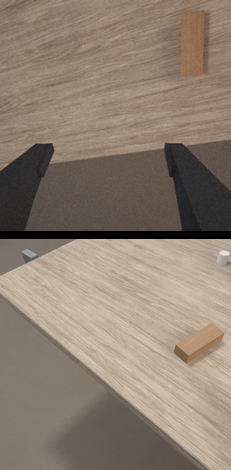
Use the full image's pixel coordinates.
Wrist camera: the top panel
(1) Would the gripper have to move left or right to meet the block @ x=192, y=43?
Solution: right
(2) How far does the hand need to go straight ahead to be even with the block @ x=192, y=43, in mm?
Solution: 266 mm
